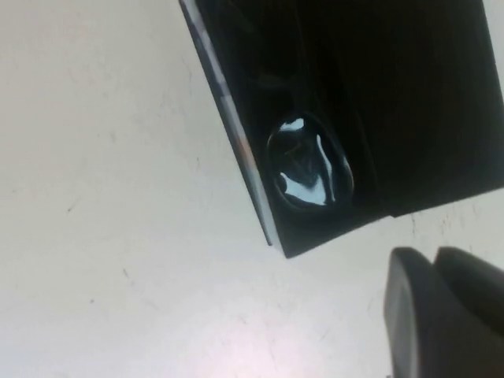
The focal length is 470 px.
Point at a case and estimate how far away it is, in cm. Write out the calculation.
Position in the image: (425, 94)
Opposite edges: (226, 131), (490, 44)
Size in pixels = √((490 - 226)² + (131 - 44)²) = 278 px
Physical size ≈ 14.1 cm
Depth = focal length · physical size / size in pixels = 470 · 14.1 / 278 = 23.8 cm
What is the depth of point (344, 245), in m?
0.30
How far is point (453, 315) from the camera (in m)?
0.09
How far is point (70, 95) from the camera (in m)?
0.25
